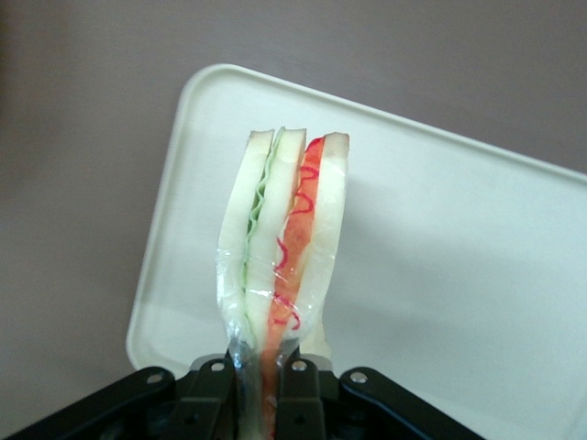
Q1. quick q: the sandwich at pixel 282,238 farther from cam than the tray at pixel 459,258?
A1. Nope.

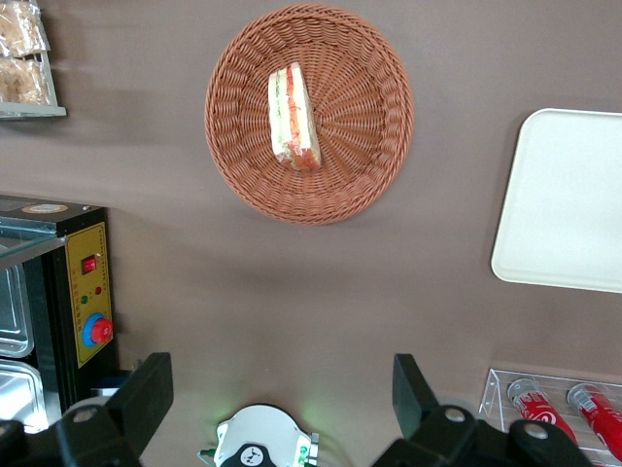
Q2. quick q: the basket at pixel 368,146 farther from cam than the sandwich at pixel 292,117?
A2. Yep.

